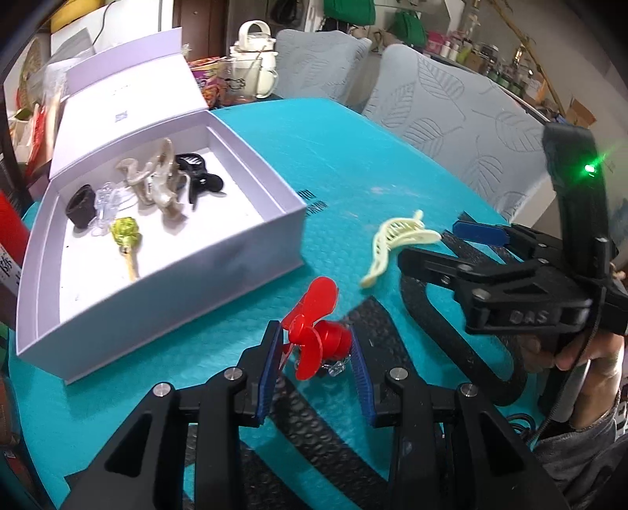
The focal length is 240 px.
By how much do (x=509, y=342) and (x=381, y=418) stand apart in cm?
19.6

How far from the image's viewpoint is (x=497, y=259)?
0.226 m

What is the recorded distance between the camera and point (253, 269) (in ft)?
0.490

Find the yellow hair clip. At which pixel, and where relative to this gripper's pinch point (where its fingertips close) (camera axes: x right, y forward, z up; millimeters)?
(392,243), offset (67, 62, 53)

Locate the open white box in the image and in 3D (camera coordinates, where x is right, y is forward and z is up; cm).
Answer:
[220,270], at (-5.3, 13.1, -0.3)

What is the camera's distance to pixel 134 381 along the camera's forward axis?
112 mm

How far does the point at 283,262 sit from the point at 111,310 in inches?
4.58

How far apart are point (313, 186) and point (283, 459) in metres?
0.242

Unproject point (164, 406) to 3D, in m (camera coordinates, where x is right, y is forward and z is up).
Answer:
(-0.047, 0.056, -0.045)

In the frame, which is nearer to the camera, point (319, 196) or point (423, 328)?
point (423, 328)

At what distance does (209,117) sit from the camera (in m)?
0.229

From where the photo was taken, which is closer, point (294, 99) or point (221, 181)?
point (221, 181)

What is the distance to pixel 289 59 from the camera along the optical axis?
632 mm

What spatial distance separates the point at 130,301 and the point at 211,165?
0.654 feet

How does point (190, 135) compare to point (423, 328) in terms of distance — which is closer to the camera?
point (423, 328)

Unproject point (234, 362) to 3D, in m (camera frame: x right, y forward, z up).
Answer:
(-0.048, 0.135, -0.060)

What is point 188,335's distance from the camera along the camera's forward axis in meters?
0.139

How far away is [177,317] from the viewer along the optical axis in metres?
0.134

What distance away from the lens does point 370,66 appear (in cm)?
48.2

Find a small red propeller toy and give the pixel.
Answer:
(314, 334)
